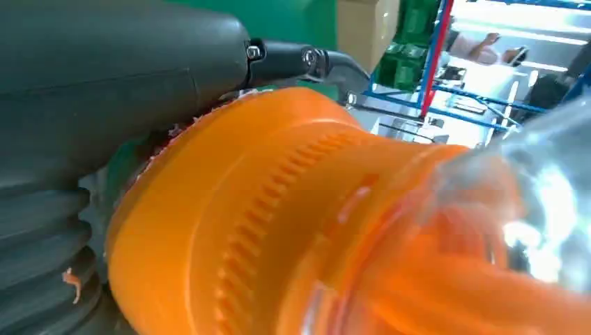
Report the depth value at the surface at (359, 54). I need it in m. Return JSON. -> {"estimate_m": 0.843}
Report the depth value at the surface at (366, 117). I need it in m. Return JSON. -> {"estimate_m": 1.860}
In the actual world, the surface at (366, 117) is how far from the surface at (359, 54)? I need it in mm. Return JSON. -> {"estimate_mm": 1047}
